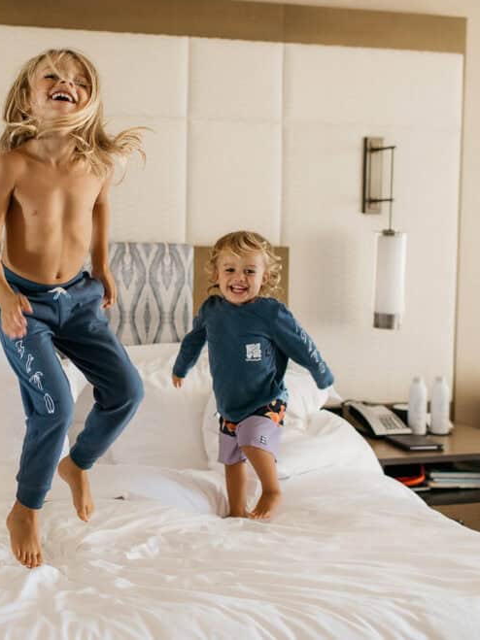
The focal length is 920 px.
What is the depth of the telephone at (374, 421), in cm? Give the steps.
Edges: (345, 402), (411, 432)
Real size across the line of sight: about 27.5 cm
Size in pixels = sqrt((411 - 345)^2 + (432 - 402)^2) = 72 px
Depth = focal length * real size / size in pixels = 920 * 27.5 / 72 = 351.4 cm
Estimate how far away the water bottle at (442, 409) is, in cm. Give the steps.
Edges: (441, 376), (440, 435)
Real size across the line of sight: about 22.8 cm
Size in pixels = sqrt((441 - 440)^2 + (435 - 376)^2) = 59 px
Depth = focal length * real size / size in pixels = 920 * 22.8 / 59 = 355.5 cm
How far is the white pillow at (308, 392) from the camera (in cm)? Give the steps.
Edges: (287, 400), (342, 400)
Real size across the line of sight: about 19.0 cm
Size in pixels = 342 - 287 = 55 px
Depth = focal length * real size / size in pixels = 920 * 19.0 / 55 = 317.8 cm
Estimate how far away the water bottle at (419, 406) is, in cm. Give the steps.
Edges: (418, 376), (417, 435)
Real size across the line of sight: about 22.3 cm
Size in pixels = sqrt((418 - 417)^2 + (435 - 376)^2) = 59 px
Depth = focal length * real size / size in pixels = 920 * 22.3 / 59 = 347.7 cm
